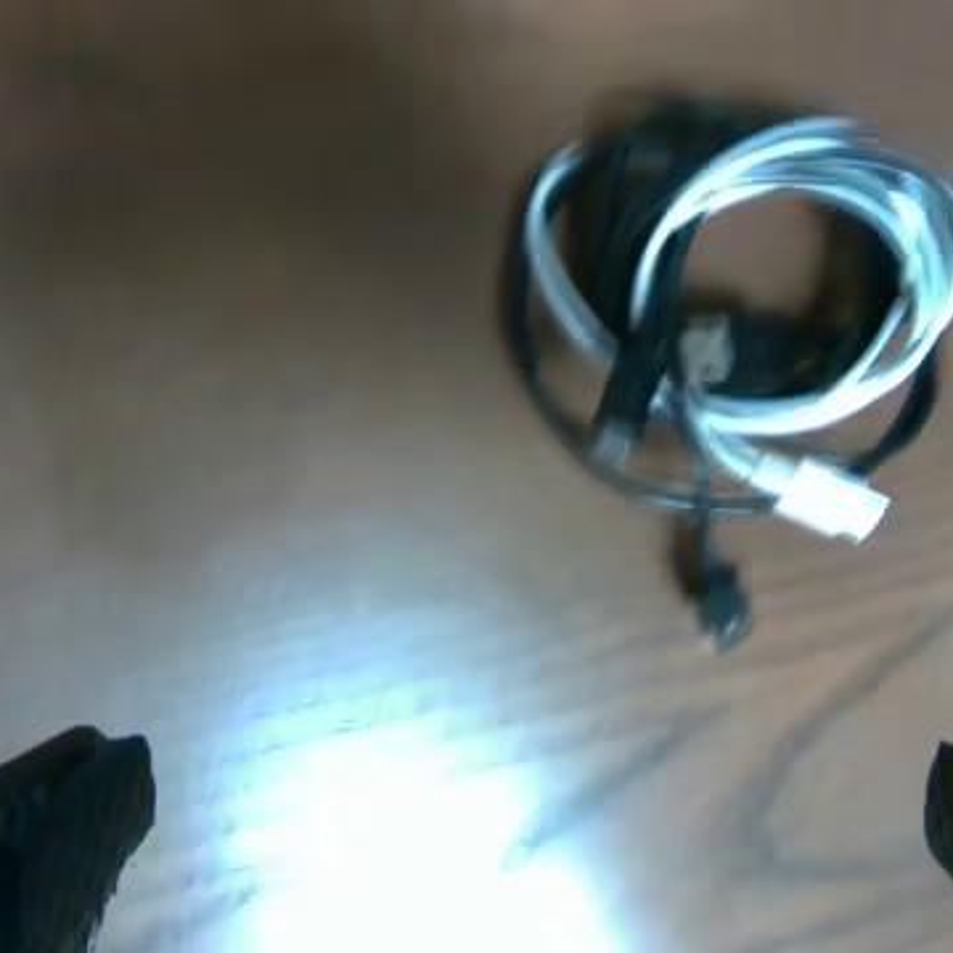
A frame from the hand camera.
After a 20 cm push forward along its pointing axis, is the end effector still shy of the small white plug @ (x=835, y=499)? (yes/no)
no

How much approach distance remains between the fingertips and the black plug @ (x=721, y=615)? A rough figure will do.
approx. 11 cm

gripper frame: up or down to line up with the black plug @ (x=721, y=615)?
down

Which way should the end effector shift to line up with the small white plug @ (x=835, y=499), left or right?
right

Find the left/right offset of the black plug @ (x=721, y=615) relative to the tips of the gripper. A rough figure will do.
5 cm right

